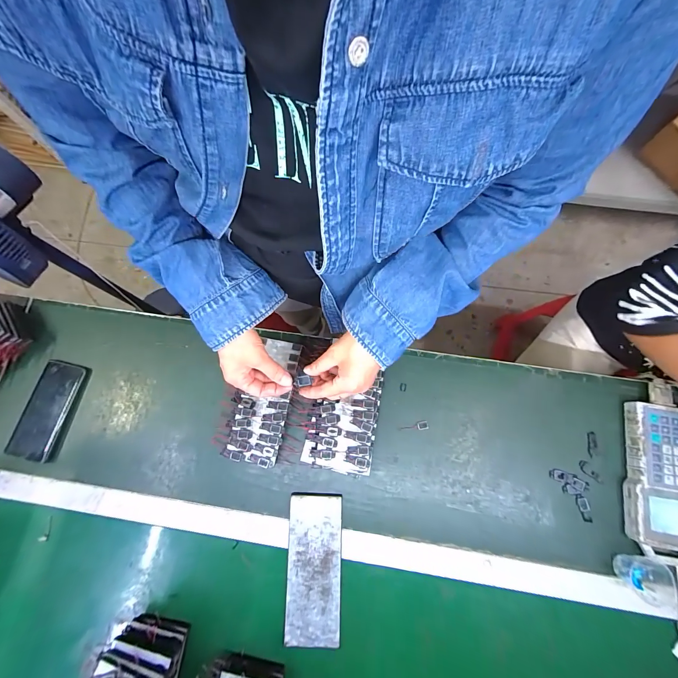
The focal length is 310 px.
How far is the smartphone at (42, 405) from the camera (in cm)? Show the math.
Opposite edges: (69, 362), (26, 460)
Actual size parallel to the image plane ≈ 18.2 cm
Size in pixels = √((69 − 26)² + (460 − 362)²) = 107 px
Distance from the camera = focal length × actual size / size in pixels = 310 × 18.2 / 107 = 52.7 cm
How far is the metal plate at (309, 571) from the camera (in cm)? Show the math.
Opposite edges: (317, 495), (311, 648)
Actual size parallel to the image plane ≈ 23.3 cm
Size in pixels = √((317 − 311)² + (648 − 495)²) = 153 px
Distance from the camera = focal length × actual size / size in pixels = 310 × 23.3 / 153 = 47.2 cm
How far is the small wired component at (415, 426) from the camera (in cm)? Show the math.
Opposite edges: (399, 427), (428, 425)
Actual size parallel to the image plane ≈ 5.0 cm
Size in pixels = √((428 − 399)² + (427 − 425)²) = 29 px
Distance from the camera = focal length × actual size / size in pixels = 310 × 5.0 / 29 = 53.4 cm
